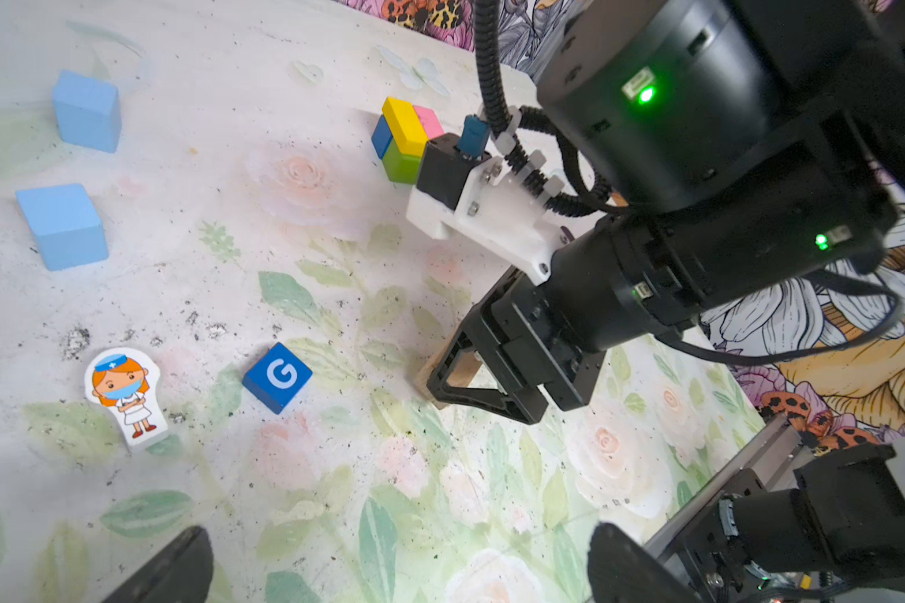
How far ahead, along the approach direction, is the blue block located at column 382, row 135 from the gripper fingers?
15.2 inches ahead.
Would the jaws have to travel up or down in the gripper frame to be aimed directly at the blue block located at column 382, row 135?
It's up in the gripper's frame.
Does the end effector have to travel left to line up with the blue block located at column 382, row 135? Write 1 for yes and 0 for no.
1
